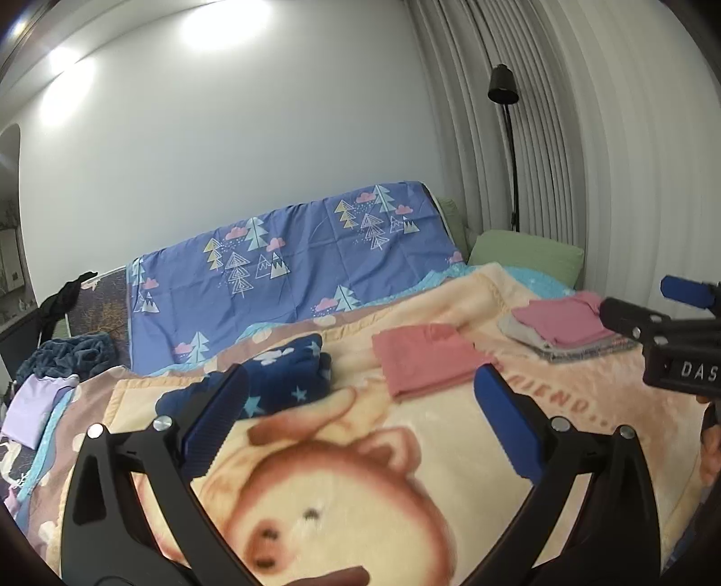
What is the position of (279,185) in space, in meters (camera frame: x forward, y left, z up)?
(1.227, 0.386, 0.483)

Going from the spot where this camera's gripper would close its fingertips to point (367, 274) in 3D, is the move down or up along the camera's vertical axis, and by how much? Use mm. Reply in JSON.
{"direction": "up", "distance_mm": 82}

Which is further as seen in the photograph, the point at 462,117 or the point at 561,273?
the point at 462,117

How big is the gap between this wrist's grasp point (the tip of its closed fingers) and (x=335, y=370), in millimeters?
468

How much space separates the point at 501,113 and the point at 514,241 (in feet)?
2.07

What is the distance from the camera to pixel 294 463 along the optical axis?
12.54 inches

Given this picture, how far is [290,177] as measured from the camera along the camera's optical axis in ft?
4.06

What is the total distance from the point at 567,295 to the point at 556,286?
5.4 cm

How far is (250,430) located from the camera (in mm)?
373

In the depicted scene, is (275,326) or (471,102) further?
(471,102)

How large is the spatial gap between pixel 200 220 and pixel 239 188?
0.791ft

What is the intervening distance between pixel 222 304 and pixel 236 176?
1.994ft

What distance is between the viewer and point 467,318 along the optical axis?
2.237 feet

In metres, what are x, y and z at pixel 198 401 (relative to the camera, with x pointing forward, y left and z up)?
(0.078, 0.056, -0.040)

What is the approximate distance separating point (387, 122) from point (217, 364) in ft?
4.72

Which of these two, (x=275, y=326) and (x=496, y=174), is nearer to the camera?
(x=275, y=326)

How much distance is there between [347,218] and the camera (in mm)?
1195

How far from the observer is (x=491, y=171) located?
3.945 feet

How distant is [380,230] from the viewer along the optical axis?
1204 mm

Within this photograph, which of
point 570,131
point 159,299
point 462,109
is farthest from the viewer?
point 462,109

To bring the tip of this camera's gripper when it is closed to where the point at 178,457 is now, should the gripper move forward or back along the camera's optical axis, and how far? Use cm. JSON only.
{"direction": "back", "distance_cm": 7.5}

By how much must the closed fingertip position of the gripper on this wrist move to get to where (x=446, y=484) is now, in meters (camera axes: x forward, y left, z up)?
(0.114, -0.099, -0.193)

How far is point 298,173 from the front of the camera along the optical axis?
124.8cm

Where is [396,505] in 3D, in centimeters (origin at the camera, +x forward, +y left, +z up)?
(23.5, -4.1, -24.5)

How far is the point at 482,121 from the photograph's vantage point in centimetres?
111.6

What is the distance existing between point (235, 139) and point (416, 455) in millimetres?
1395

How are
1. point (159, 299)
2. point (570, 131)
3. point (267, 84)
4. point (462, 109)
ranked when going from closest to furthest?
point (570, 131) → point (159, 299) → point (267, 84) → point (462, 109)
